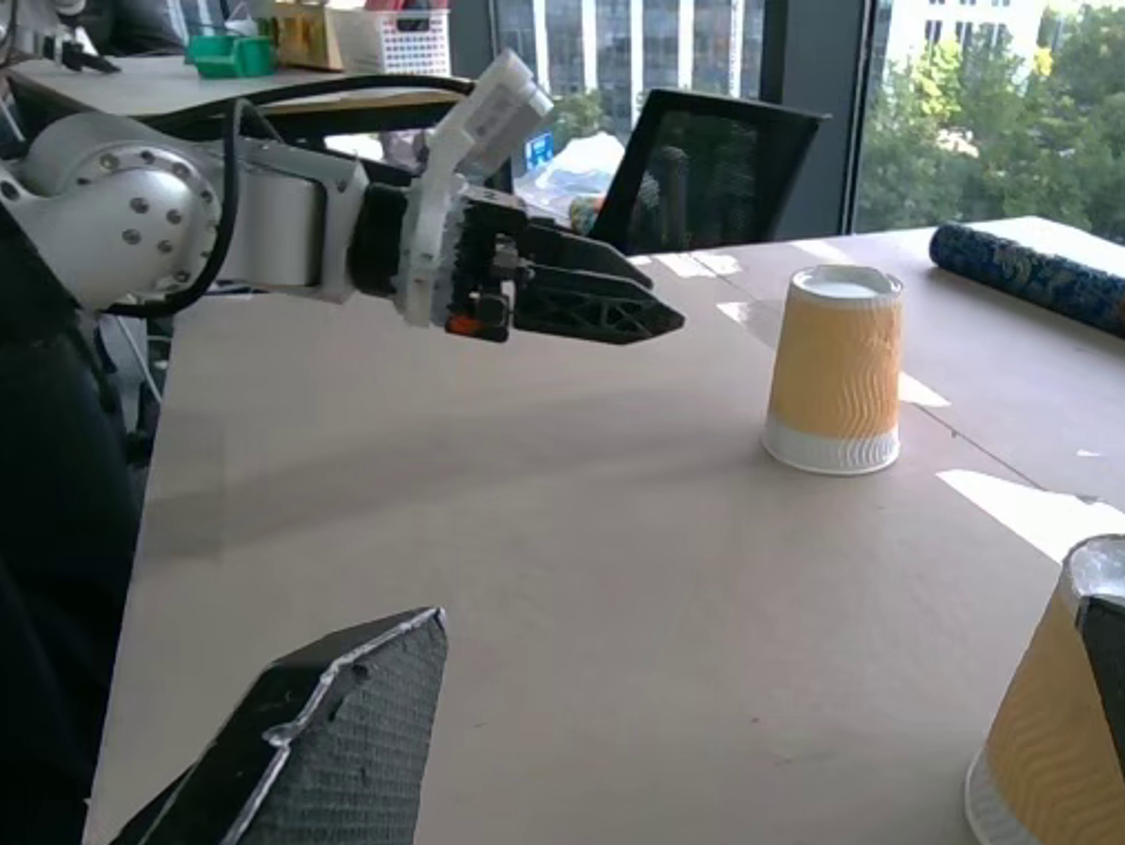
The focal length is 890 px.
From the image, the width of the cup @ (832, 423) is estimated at 6 cm.
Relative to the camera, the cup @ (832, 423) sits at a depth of 42 cm.
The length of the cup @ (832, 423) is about 10 cm.
